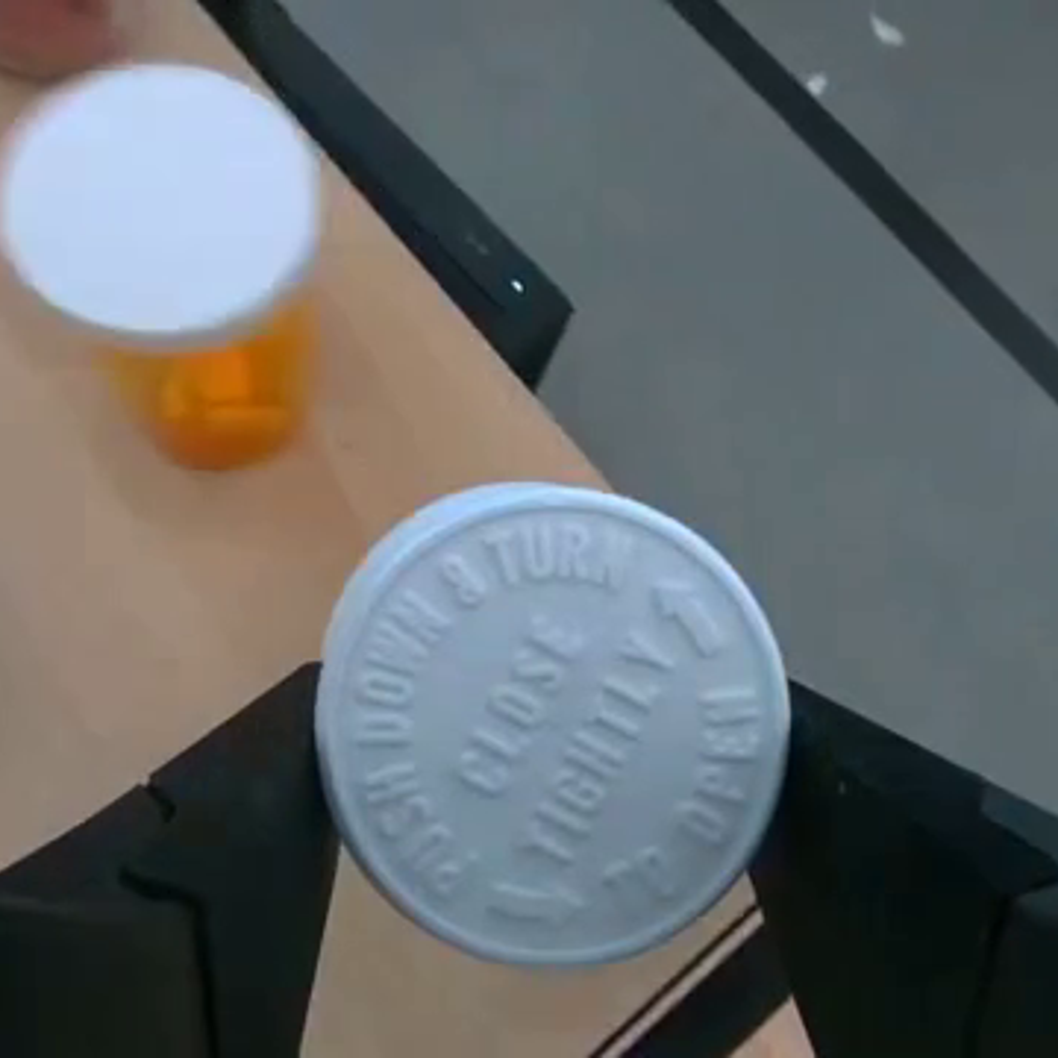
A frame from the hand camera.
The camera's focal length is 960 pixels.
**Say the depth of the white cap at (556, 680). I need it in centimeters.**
8.9

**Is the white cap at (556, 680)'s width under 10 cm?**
Yep

